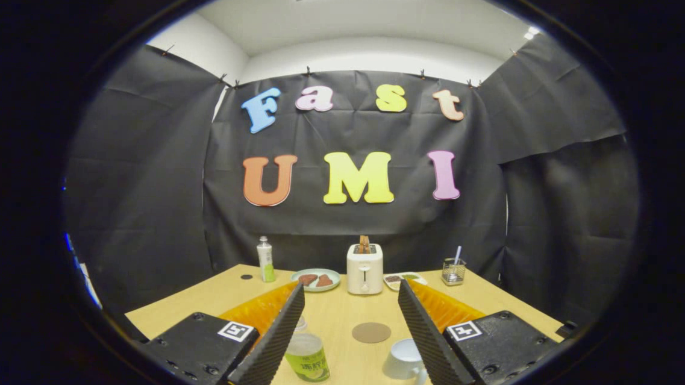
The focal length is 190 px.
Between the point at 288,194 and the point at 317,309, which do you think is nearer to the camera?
the point at 317,309

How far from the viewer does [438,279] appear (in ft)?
2.057

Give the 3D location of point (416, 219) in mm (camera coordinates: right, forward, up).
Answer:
(342, 852, -139)

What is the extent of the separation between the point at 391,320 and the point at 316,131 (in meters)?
0.972

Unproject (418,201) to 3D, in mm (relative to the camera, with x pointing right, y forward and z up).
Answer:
(357, 866, -45)

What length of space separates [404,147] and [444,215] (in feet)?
1.428

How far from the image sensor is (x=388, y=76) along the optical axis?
38.68 inches

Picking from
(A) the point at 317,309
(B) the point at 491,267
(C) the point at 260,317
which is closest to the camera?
(C) the point at 260,317

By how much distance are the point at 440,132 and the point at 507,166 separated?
0.471m

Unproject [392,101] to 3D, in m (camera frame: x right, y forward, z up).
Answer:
(0.271, 0.960, 0.597)

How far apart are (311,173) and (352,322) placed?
733 mm

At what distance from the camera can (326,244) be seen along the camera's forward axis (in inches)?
33.32

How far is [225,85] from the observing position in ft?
3.041

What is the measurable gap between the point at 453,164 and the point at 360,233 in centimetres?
63.1

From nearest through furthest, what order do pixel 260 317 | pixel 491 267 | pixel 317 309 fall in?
pixel 260 317, pixel 317 309, pixel 491 267

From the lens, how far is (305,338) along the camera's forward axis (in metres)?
0.186

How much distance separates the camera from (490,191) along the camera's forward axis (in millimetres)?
847

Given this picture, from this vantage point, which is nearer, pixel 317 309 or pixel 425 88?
pixel 317 309

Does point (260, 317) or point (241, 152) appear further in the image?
point (241, 152)

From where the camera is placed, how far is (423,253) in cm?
83.0

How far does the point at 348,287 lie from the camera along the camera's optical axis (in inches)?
22.80

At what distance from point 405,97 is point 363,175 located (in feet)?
2.011

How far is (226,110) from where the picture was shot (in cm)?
94.1
